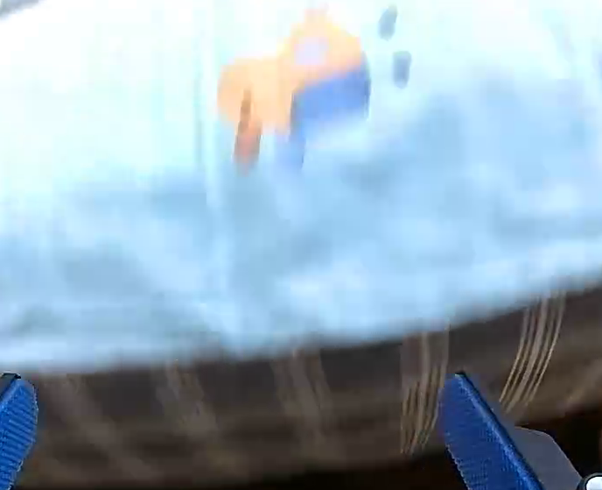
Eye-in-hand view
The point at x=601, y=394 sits 8.5 inches from the camera.
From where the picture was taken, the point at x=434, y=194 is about 5.9 inches away.
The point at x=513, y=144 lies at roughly 5.8 inches from the camera.
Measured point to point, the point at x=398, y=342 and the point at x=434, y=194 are 1.8 inches apart.
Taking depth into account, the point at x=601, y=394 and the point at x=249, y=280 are 7.0 inches apart.
